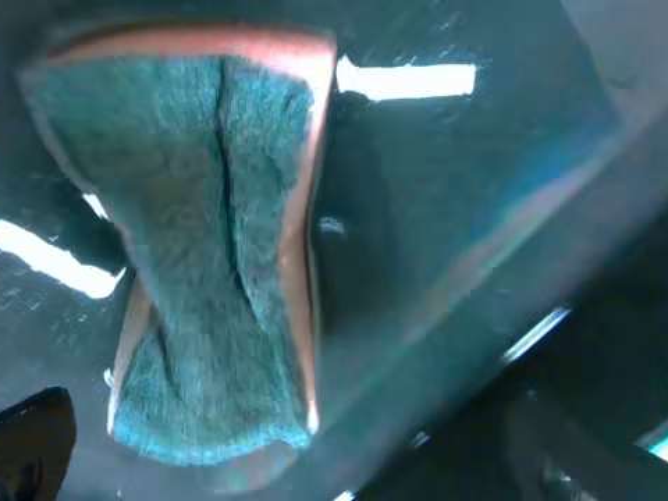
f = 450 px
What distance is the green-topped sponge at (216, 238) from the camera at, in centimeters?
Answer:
Depth: 9.2 centimeters.
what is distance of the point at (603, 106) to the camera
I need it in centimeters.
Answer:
Looks like 11.3 centimeters.
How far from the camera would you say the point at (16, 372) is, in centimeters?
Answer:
It's 11.4 centimeters away.
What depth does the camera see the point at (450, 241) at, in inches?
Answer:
I'd say 4.8 inches.
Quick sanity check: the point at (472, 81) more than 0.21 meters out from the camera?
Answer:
no
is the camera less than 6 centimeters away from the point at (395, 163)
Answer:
no
